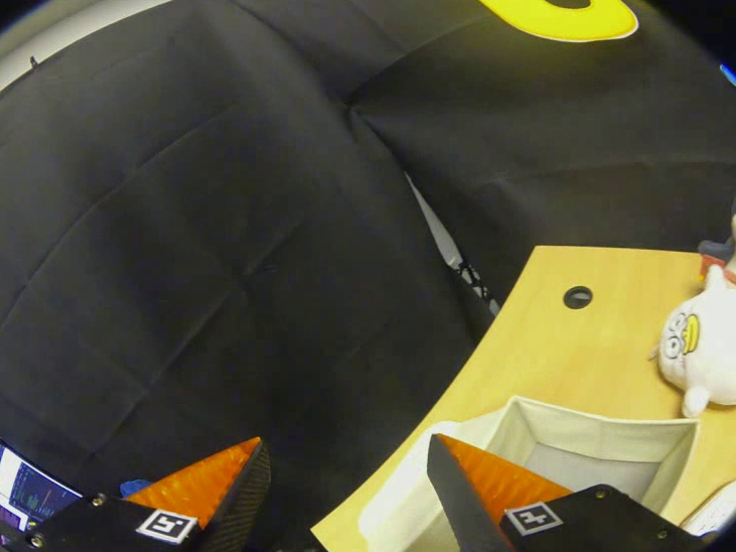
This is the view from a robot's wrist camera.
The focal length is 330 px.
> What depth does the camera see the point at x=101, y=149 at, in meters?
around 0.563 meters
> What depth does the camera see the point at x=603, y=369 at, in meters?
around 0.368 meters
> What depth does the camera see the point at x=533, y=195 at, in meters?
around 0.658 meters
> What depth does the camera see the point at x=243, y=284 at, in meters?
around 0.758 meters
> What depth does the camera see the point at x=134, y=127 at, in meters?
around 0.606 meters
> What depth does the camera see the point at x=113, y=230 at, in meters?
around 0.591 meters
